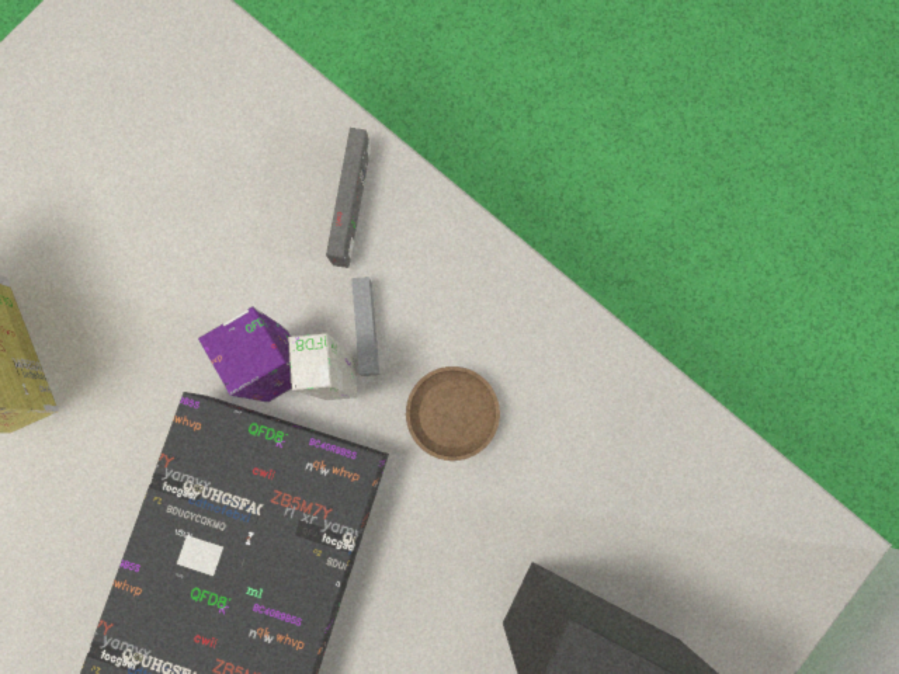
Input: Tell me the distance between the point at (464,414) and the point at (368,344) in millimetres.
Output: Roughly 83 mm.
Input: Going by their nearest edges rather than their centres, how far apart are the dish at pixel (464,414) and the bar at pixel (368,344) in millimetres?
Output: Roughly 27 mm.
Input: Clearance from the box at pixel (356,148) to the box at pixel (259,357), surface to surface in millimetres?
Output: Roughly 57 mm.
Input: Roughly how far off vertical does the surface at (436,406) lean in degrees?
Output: Roughly 90°.
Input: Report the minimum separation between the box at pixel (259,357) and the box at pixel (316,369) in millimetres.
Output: Roughly 8 mm.
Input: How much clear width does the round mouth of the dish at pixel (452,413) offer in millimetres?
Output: Roughly 59 mm.
